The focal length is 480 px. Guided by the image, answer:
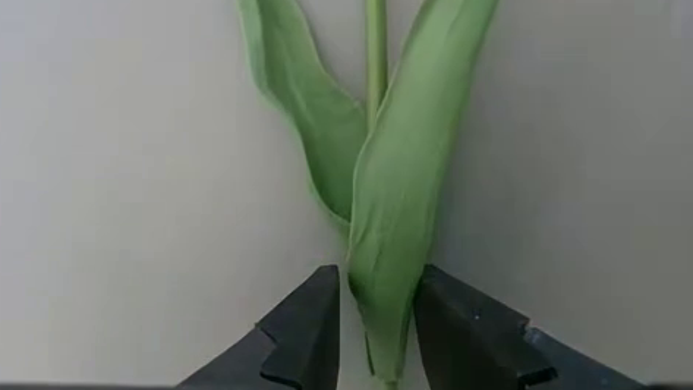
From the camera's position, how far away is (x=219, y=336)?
0.115 metres

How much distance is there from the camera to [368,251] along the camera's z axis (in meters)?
0.104

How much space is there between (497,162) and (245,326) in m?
0.071

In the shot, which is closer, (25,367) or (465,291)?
(465,291)

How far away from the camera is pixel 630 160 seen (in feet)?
0.342

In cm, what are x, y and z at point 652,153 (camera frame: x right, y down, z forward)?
(6.6, -0.9, 10.4)

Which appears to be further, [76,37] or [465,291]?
[76,37]

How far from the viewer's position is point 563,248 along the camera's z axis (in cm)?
10.6

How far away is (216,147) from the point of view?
11.4 centimetres

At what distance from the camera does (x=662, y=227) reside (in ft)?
0.340

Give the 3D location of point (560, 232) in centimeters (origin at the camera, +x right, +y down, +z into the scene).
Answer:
(4.7, 0.8, 10.6)

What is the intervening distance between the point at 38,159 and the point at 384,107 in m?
0.088

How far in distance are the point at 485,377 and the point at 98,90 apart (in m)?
0.108

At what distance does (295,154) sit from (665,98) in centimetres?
8.1

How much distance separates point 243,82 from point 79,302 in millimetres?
70

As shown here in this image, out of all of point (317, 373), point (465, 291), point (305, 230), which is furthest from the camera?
point (305, 230)

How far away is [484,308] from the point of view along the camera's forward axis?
8.1 cm

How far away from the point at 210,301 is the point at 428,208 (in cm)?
5.7

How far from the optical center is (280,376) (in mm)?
59

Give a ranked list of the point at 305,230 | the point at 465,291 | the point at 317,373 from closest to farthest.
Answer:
the point at 317,373
the point at 465,291
the point at 305,230

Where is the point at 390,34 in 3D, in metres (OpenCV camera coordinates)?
(0.010, -0.036, 0.108)

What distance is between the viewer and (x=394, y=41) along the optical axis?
0.108m

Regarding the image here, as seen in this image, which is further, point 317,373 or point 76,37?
point 76,37
